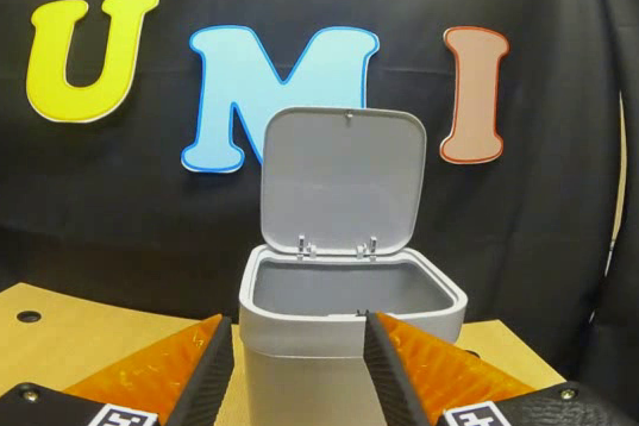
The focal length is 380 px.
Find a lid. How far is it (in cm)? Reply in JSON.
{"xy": [344, 154], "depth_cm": 43.1}
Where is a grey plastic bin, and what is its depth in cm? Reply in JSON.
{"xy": [333, 269], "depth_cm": 45.4}
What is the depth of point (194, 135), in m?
0.67
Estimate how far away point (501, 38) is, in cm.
65.4
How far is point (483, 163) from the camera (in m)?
0.69
